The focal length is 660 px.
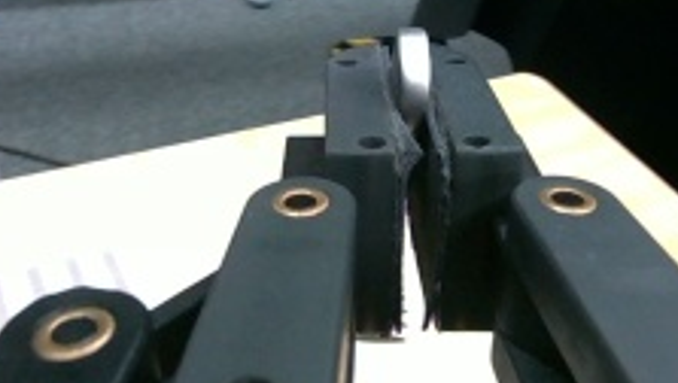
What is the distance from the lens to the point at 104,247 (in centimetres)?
43.9

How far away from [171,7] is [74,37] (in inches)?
11.91

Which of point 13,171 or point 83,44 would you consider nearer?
point 13,171

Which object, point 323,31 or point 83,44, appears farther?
point 323,31

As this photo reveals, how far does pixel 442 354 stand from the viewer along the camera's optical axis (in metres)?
0.447

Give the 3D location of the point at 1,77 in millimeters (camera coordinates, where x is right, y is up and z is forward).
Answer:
(-746, 254, 1447)

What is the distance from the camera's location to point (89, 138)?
1.386 m

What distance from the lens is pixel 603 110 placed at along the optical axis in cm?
137.5

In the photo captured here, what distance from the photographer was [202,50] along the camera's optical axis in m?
1.698

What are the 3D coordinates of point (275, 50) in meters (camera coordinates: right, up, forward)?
(-0.174, 0.389, 1.777)

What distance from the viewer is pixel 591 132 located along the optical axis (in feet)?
2.262

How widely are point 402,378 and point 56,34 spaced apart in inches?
58.08

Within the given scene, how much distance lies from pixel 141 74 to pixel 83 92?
0.491ft

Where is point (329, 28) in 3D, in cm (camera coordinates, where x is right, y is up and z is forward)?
(-2.6, 48.6, 192.5)

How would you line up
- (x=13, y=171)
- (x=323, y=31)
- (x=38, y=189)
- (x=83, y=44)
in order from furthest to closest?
(x=323, y=31), (x=83, y=44), (x=13, y=171), (x=38, y=189)

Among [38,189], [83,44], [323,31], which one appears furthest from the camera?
[323,31]

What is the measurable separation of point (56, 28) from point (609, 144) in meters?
1.403

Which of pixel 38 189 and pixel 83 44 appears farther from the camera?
pixel 83 44

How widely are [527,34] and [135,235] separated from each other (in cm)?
130.1

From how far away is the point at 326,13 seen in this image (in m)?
1.990

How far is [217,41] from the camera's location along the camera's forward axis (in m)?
1.742

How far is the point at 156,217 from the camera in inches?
18.38

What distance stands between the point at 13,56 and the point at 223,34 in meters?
0.524
